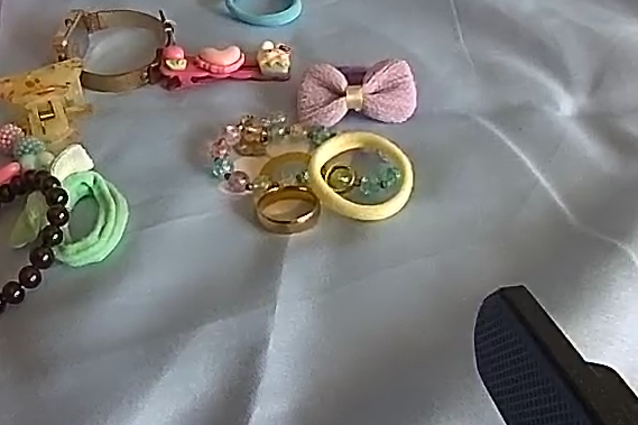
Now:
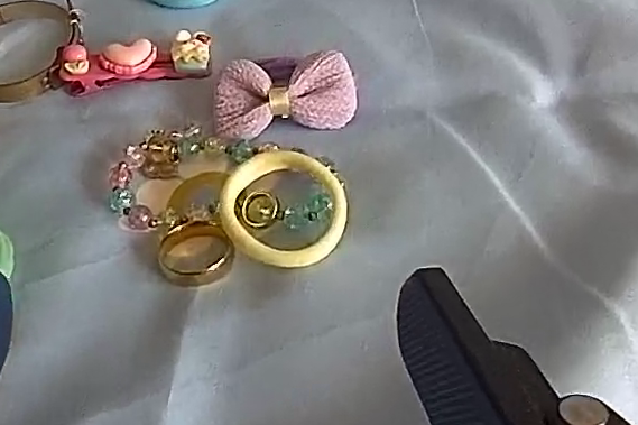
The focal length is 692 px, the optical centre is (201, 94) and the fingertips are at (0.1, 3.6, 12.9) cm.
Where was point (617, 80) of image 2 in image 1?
[626, 97]
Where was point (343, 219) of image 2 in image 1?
[410, 185]
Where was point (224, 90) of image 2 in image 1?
[307, 87]
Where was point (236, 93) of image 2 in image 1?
[316, 89]
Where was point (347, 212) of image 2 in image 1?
[413, 181]
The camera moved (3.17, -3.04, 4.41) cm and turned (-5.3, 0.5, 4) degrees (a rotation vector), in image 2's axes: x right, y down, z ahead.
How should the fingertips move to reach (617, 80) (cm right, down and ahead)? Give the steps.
Match in image 1: (626, 97)
Lens distortion: large, but it has little effect on this depth
Corrected for the turn = (626, 97) rotated by (5.3, -0.5, -4) degrees = (617, 3)
Parallax in y = 3 - 80 = -77 px
Pixels from centre = 3 - 94 = -91 px
Depth = (focal length * move down - pixels from centre * move ahead) / parallax = (692 * (-3.04) - (-91) * 4.41) / (-77) = (-2103.68 - (-401.31)) / (-77) = -1702.37 / (-77) = 22.1 cm
Right of the camera ≈ 15.3 cm
Down from the camera ≈ -0.5 cm
Offset = (right, down, depth) - fingertips = (15.3, -0.5, 22.1) - (0.1, 3.6, 12.9) = (15.2, -4.1, 9.2) cm
Between the fingers? no
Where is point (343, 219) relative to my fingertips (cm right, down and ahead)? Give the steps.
Match in image 1: (410, 185)
Lens distortion: small
Corrected for the turn = (410, 185) rotated by (5.3, -0.5, -4) degrees = (406, 106)
Parallax in y = 106 - 219 = -113 px
Pixels from centre = 106 - 94 = 12 px
Depth = (focal length * move down - pixels from centre * move ahead) / parallax = (692 * (-3.04) - 12 * 4.41) / (-113) = (-2103.68 - 52.92) / (-113) = -2156.6 / (-113) = 19.1 cm
Right of the camera = (x - centre x) * depth / focal length = (343 - 201) * 19.1 / 692 = 3.9 cm
Down from the camera = (y - centre y) * depth / focal length = (219 - 94) * 19.1 / 692 = 3.5 cm
Offset = (right, down, depth) - fingertips = (3.9, 3.5, 19.1) - (0.1, 3.6, 12.9) = (3.8, -0.1, 6.2) cm
Between the fingers? no
